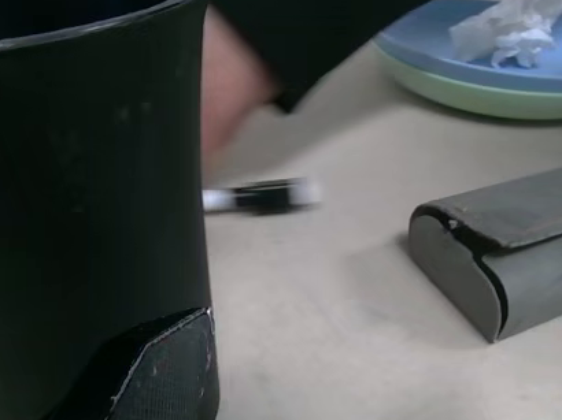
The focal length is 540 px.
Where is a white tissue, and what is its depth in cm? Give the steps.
Location: (513, 28)
Edge pixels: (499, 3), (534, 66)
Size in pixels = √((534 − 499)² + (66 − 3)²) = 72 px
Real size ≈ 4.6 cm
Depth = focal length × real size / size in pixels = 540 × 4.6 / 72 = 34.5 cm
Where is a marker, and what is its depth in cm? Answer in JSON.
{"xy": [278, 196], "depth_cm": 22.6}
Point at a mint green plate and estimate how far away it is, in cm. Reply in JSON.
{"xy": [520, 106], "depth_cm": 28.9}
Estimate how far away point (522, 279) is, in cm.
16.6
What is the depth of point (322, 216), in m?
0.224
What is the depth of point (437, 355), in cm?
17.0
